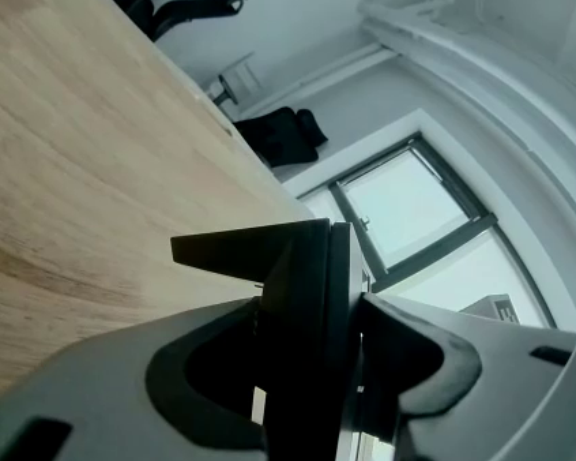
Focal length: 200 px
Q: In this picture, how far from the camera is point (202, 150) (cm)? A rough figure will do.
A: 30cm
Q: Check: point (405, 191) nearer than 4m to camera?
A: yes
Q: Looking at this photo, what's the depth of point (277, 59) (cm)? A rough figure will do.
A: 160cm
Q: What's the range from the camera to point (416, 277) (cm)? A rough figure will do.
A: 126cm
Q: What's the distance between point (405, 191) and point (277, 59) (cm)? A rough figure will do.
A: 174cm
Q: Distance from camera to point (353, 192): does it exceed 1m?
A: yes
